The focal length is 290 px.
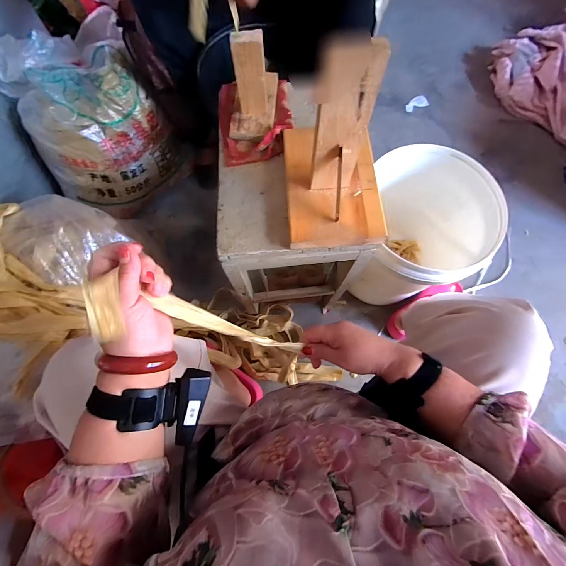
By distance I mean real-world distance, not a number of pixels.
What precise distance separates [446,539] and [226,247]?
0.384 metres

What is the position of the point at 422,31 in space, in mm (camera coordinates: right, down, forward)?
(581, -1049, 1200)

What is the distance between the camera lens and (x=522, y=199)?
0.977 metres

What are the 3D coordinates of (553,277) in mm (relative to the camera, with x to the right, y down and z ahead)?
(845, -16, 898)

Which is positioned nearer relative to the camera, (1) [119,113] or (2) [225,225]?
(2) [225,225]

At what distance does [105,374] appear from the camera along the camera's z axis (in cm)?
25.8

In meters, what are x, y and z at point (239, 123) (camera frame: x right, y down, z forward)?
(-0.074, -0.275, 0.496)

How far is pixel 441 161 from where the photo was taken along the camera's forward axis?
0.680 metres

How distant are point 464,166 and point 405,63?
878mm

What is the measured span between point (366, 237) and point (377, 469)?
0.953ft

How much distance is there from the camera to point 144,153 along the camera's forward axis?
81.0cm

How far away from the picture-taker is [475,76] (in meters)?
1.161

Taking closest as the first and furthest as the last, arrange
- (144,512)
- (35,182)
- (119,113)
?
1. (144,512)
2. (119,113)
3. (35,182)

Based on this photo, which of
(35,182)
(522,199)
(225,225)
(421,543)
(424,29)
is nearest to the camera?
(421,543)

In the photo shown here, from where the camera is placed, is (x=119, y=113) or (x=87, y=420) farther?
(x=119, y=113)

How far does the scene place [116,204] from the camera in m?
0.847

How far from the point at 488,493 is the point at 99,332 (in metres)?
0.324

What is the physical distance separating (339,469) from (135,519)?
176mm

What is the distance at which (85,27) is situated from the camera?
798mm

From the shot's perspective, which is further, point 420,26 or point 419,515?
point 420,26

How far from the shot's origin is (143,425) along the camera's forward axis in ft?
0.853

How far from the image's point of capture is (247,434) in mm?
358

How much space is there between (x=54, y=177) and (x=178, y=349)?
756 millimetres
